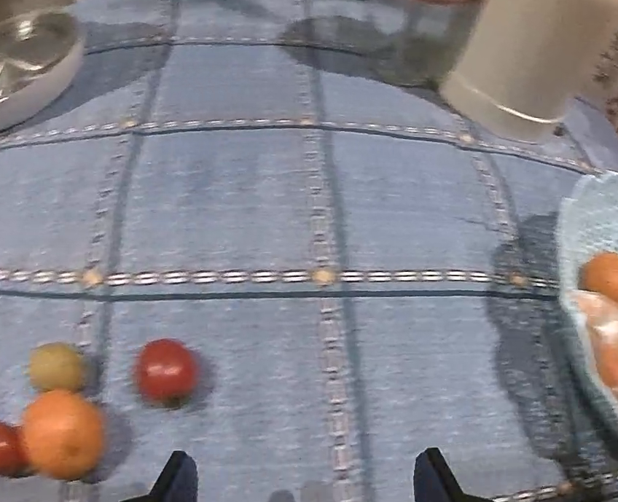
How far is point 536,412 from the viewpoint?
0.21 m

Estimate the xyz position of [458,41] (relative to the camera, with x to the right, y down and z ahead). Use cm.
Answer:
(12.5, -18.5, 34.1)

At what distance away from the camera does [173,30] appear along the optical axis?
15.00 inches

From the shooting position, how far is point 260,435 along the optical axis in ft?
0.63

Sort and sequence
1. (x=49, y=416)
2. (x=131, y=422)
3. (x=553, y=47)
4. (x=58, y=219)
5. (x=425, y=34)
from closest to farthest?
1. (x=49, y=416)
2. (x=131, y=422)
3. (x=58, y=219)
4. (x=553, y=47)
5. (x=425, y=34)

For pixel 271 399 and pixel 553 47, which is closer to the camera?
pixel 271 399

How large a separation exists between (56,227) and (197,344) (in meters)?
0.12

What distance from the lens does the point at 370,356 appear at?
221mm

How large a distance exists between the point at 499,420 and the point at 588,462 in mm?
66

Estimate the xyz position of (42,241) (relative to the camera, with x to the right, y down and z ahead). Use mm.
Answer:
(-158, -13, 236)

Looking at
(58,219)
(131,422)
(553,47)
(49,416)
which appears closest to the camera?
(49,416)

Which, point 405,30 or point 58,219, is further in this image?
point 405,30

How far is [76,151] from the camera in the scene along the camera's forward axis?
0.28 metres

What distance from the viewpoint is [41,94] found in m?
0.30

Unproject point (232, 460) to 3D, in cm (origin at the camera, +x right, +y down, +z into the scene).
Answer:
(-3.5, 9.3, 18.3)

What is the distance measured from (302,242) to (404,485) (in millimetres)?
141

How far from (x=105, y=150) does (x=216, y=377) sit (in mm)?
181

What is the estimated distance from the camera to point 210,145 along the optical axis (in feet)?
0.96

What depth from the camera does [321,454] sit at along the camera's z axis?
0.19 meters

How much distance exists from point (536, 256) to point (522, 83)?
0.15 metres

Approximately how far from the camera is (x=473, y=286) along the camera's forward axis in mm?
254

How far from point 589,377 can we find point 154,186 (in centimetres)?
26.6

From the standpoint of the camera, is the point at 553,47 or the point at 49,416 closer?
the point at 49,416
